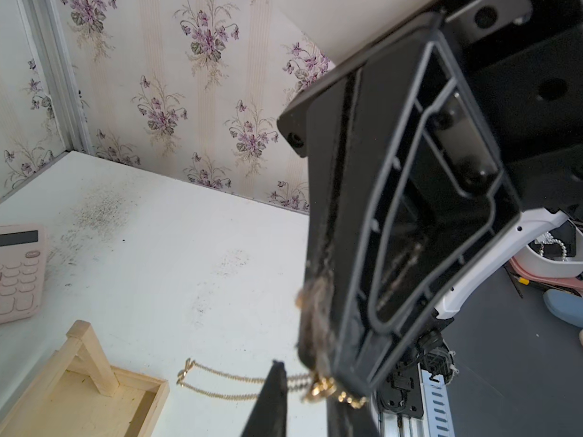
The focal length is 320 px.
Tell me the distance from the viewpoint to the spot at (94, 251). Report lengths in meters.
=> 0.590 meters
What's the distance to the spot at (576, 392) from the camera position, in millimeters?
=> 552 millimeters
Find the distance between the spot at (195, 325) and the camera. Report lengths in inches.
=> 20.8 inches
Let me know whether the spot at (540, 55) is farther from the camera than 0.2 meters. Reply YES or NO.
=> NO
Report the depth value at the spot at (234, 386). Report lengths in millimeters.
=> 479 millimeters
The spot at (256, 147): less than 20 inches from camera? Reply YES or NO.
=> NO
